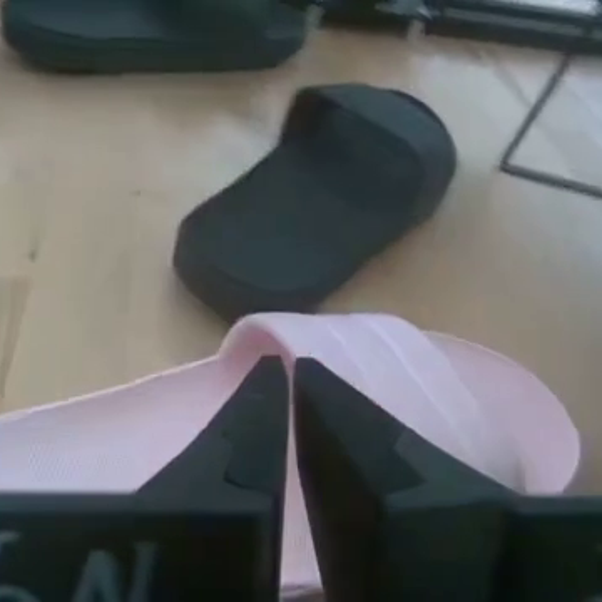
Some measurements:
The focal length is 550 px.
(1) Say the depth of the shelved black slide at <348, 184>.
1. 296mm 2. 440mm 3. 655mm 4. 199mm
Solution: 1
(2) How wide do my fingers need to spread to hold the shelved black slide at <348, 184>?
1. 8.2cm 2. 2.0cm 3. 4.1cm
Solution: 1
